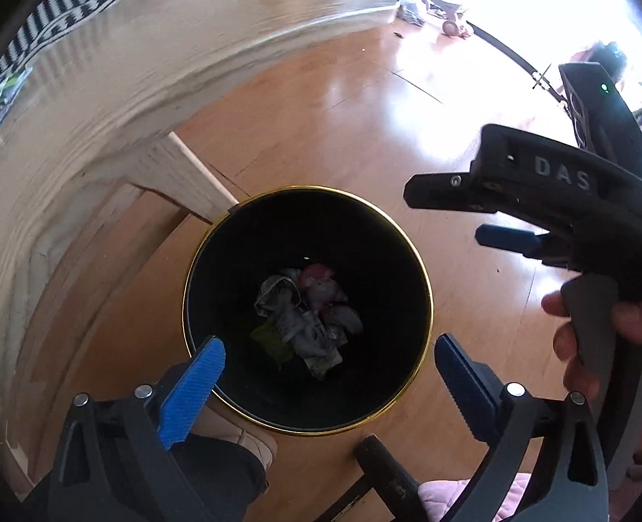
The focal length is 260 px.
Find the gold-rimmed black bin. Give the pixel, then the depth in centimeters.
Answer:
(428, 302), 23.7 centimeters

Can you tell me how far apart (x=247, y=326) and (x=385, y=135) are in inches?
24.64

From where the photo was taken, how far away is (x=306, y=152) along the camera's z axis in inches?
23.85

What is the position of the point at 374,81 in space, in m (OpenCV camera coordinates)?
(0.195, -0.669, 0.775)

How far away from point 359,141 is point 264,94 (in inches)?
13.35

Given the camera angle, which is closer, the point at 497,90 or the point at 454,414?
the point at 454,414

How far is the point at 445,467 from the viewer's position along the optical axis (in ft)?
1.365

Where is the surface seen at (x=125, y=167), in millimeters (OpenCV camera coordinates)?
(-110, -53, 107)

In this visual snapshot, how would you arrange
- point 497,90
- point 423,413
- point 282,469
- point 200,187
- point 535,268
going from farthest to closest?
1. point 497,90
2. point 535,268
3. point 423,413
4. point 282,469
5. point 200,187

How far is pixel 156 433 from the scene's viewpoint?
47mm

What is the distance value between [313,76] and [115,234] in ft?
2.568

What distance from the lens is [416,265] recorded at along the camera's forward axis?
0.250 metres

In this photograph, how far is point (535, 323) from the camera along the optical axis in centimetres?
55.3

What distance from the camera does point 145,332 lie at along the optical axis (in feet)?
1.361

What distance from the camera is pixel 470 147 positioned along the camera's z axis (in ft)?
2.420

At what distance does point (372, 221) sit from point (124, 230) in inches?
21.60

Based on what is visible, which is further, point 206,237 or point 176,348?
point 176,348

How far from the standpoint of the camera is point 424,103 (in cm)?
77.9
